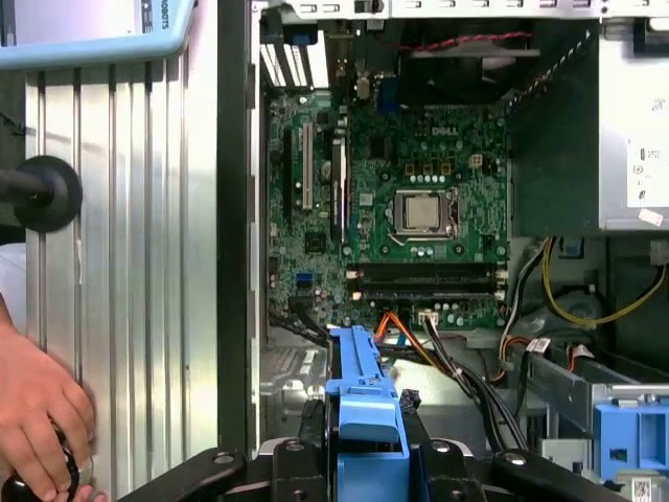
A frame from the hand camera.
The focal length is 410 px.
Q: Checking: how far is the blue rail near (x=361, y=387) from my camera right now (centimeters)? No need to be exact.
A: ~14 centimeters.
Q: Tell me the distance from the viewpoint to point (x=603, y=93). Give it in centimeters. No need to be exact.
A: ~28 centimeters.
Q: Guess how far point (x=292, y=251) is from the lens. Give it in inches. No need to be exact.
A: ~17 inches.
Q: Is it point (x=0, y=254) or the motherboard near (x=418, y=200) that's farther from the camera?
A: Point (x=0, y=254).
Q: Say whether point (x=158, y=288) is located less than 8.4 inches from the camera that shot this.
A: No.
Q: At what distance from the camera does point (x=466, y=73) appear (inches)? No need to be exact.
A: ~12 inches.
